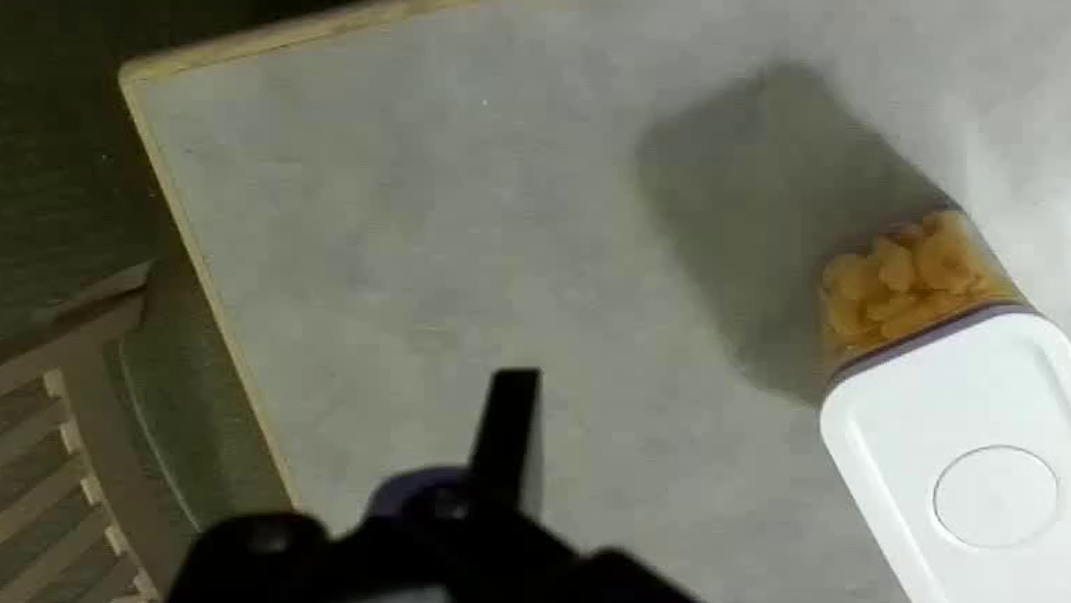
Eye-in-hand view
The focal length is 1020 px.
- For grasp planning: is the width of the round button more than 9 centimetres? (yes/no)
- No
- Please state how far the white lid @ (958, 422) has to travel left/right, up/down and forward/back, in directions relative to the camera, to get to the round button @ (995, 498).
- 2.0 centimetres right, 3.4 centimetres down and 1.2 centimetres forward
